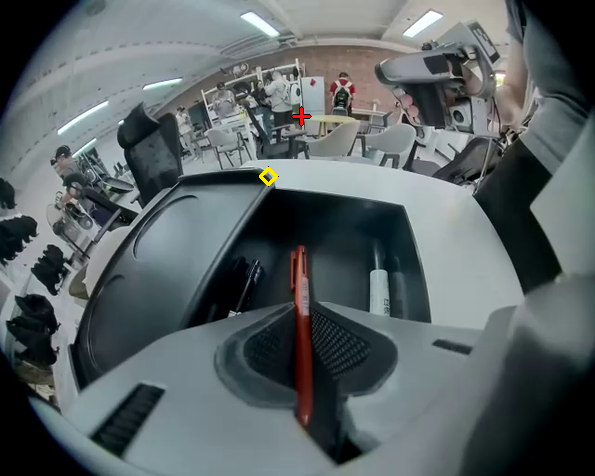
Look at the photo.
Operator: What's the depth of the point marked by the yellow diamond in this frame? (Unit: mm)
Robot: 114
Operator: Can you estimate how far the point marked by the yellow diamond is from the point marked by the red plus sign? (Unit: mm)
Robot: 4003
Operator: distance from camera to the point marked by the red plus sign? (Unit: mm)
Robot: 2876
